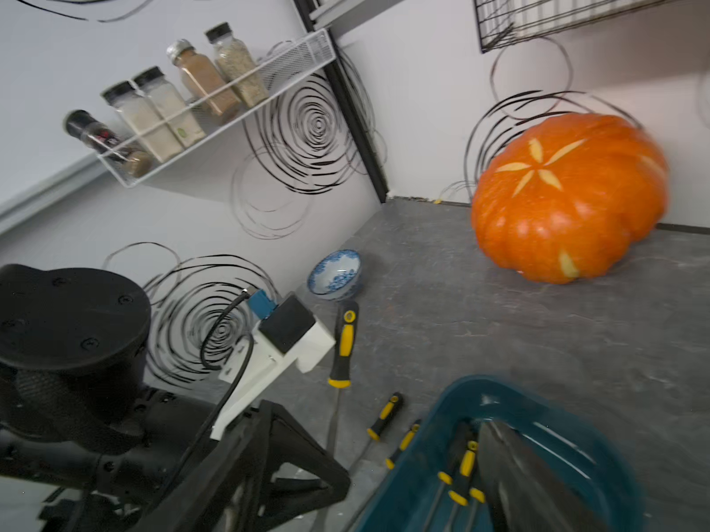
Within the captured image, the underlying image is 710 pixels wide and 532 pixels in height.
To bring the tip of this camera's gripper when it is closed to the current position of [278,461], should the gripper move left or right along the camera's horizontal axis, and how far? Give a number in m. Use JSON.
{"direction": "left", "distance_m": 0.054}

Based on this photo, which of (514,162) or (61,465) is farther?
(514,162)

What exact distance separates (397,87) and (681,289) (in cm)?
58.4

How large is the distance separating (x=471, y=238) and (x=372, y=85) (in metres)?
0.417

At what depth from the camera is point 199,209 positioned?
622 mm

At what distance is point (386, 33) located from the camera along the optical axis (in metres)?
0.595

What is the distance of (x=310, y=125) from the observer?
2.376 ft

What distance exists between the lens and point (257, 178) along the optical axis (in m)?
0.677

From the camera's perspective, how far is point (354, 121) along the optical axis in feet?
2.510

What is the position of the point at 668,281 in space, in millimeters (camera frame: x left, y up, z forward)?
(-388, -18, 346)

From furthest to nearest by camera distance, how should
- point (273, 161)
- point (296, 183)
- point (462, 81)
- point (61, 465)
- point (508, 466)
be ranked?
point (296, 183), point (273, 161), point (462, 81), point (61, 465), point (508, 466)

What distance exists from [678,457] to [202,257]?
29.26 inches

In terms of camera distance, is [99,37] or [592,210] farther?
[99,37]

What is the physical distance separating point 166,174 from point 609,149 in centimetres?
68.9

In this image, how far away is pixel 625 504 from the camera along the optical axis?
0.676 ft

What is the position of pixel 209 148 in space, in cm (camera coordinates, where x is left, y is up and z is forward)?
(28.8, 21.7, 60.8)

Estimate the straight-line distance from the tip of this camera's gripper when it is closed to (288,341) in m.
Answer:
0.115

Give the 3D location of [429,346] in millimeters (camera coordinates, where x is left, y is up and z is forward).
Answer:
(-112, -113, 439)

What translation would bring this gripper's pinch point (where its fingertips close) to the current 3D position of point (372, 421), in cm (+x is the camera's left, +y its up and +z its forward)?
(-1.8, -14.3, 30.1)

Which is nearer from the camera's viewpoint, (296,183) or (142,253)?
(142,253)

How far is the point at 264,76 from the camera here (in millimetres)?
587

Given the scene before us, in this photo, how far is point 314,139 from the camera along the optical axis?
73.7cm

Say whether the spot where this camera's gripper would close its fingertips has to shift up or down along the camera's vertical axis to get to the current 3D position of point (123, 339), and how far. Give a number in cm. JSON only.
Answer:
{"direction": "up", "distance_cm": 1.9}

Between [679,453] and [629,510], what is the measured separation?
0.102 meters

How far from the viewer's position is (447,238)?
0.600 meters

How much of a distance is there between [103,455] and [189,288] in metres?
0.518

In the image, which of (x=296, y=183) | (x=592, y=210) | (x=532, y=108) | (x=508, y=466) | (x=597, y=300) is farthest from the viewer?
(x=296, y=183)
